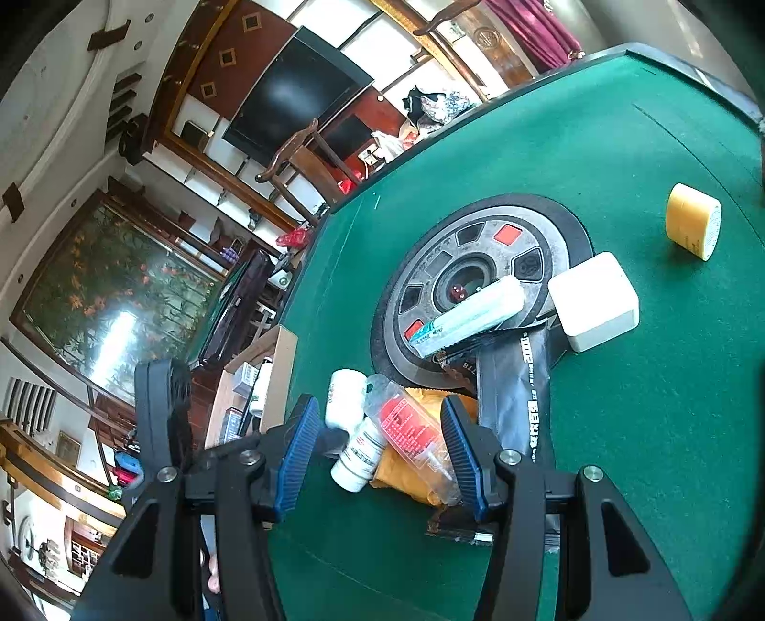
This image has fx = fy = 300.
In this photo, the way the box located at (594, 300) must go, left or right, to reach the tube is left.
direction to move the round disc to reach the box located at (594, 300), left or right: right
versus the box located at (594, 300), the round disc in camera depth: farther
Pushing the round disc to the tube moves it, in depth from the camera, closer
